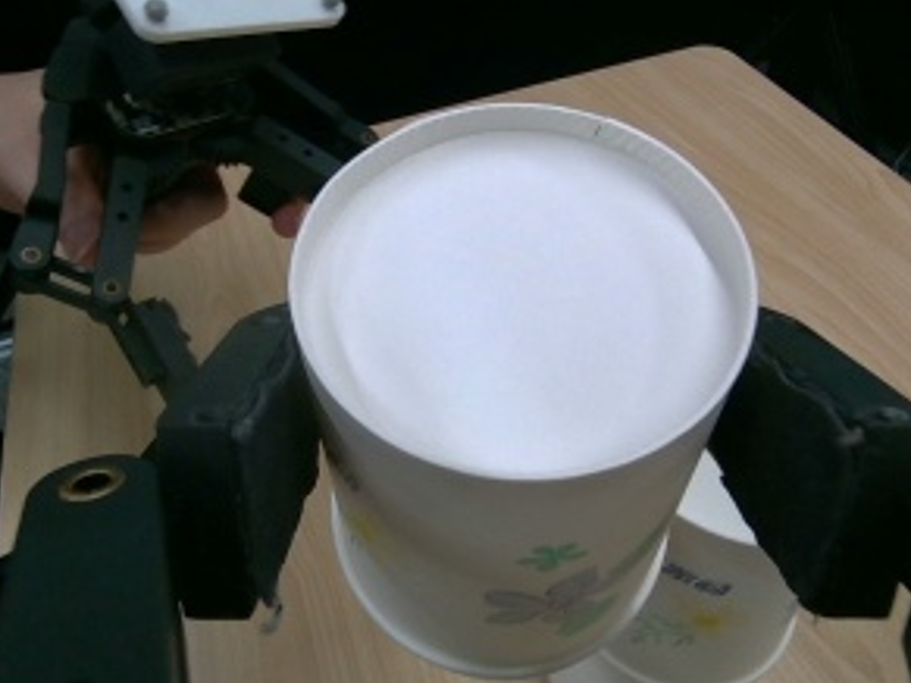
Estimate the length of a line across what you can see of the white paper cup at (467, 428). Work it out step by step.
True size ≈ 8.6 cm
Edges: (385, 628), (595, 118)
Size in pixels = √((595 - 385)² + (628 - 118)²) = 552 px
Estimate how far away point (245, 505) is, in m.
0.068
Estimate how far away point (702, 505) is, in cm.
14.4
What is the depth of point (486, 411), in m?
0.076
